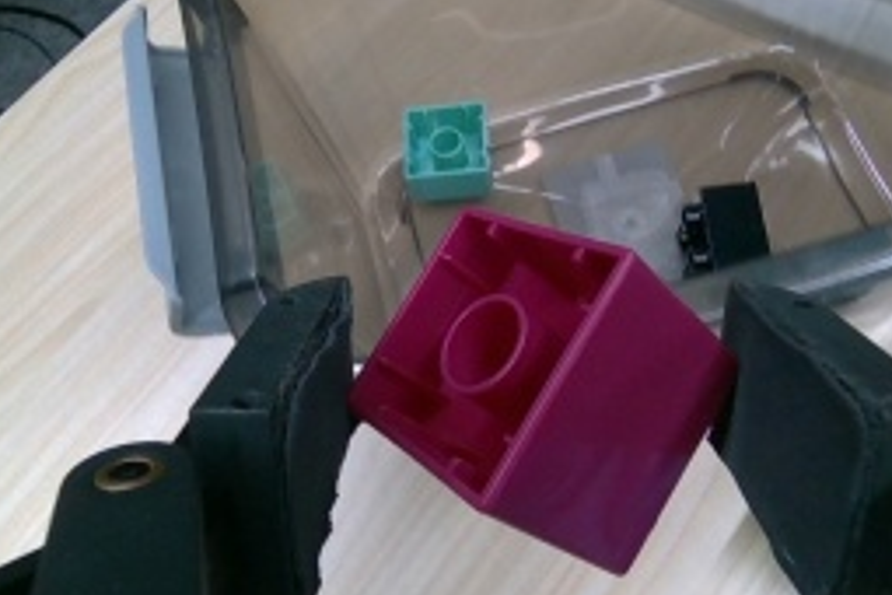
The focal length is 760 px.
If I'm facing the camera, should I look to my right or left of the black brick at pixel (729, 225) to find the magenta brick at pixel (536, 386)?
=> right
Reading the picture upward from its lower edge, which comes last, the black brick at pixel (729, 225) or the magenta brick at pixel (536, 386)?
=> the black brick
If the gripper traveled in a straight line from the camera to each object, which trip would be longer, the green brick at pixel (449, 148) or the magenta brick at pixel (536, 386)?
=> the green brick
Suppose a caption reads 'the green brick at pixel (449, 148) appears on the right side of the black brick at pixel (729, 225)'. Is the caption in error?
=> yes
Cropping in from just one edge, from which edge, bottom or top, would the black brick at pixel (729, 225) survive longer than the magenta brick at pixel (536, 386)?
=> bottom
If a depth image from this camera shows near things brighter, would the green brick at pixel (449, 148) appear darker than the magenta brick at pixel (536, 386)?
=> yes
